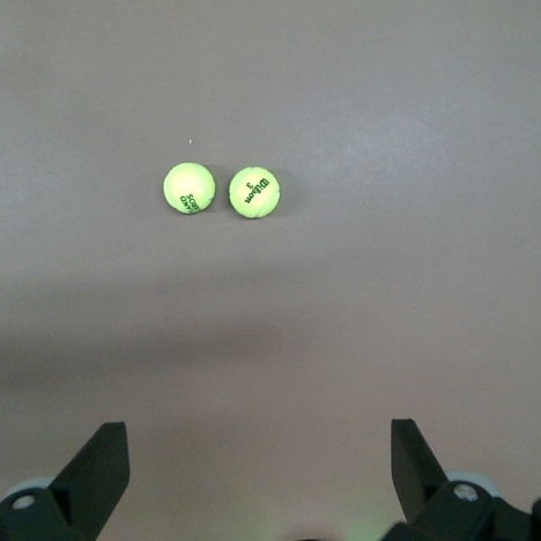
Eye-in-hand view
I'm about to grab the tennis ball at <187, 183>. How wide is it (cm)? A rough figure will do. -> Around 7 cm
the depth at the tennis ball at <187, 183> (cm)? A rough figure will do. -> Around 58 cm
